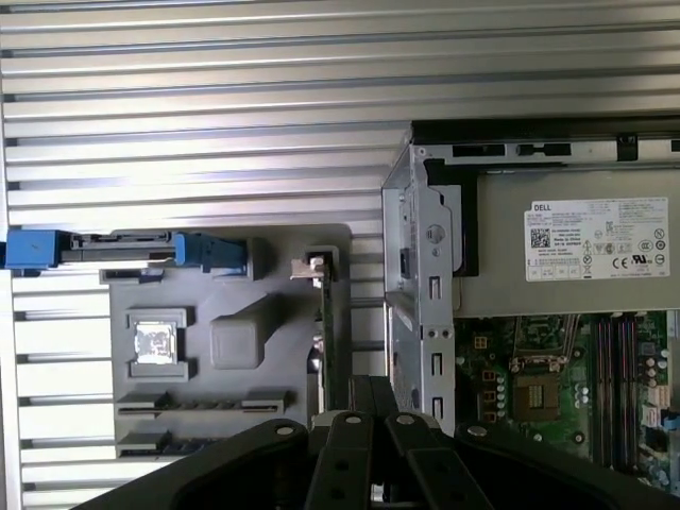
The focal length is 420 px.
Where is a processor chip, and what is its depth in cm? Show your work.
Position in the image: (154, 337)
Opposite edges: (156, 322), (156, 363)
Size in the image = 363 - 322 = 41 px
Real size ~ 3.6 cm
Distance from the camera = focal length * real size / size in the image = 420 * 3.6 / 41 = 36.9 cm
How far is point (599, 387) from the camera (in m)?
0.36
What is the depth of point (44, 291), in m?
0.38
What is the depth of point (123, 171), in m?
0.38
